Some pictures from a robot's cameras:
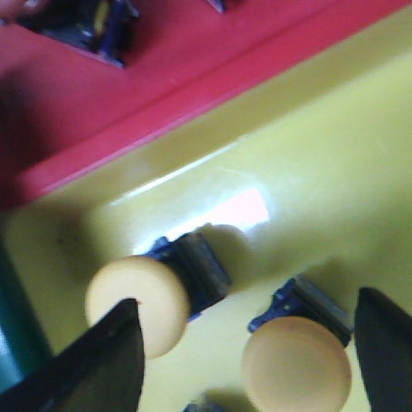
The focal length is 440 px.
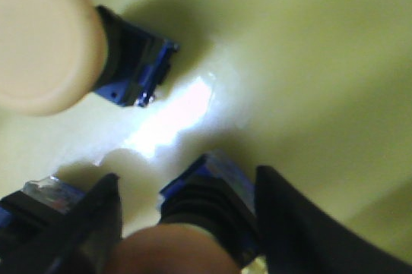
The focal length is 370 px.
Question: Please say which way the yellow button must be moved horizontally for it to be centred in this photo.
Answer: right

